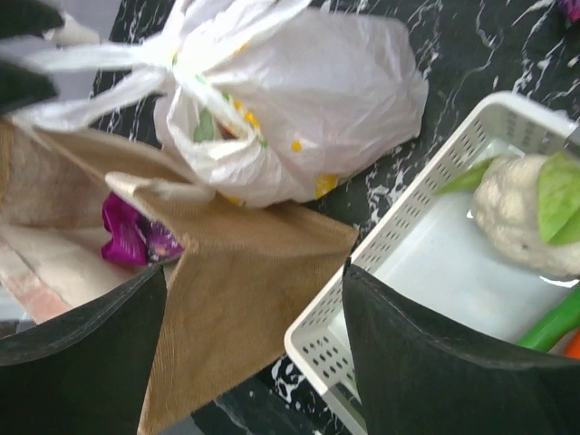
[request] For this image, determine the depth of the bag at <326, 82>.
[reply] Approx. 28.7 cm
[request] Tell me the distance from the viewpoint to the spot at pixel <565, 149>.
[reply] Approx. 31.2 cm
[request] Depth of the food at <236, 113> from the viewer?
[reply] Approx. 27.9 cm
[request] So how much further back is the spot at pixel <14, 190> than the spot at pixel <276, 125>, then?
[reply] Approx. 9.7 cm
[request] Depth to the spot at pixel <224, 79>, please.
[reply] Approx. 26.8 cm
[request] Work out how far the spot at pixel <72, 68> is from the camera's viewpoint.
[reply] Approx. 26.4 cm
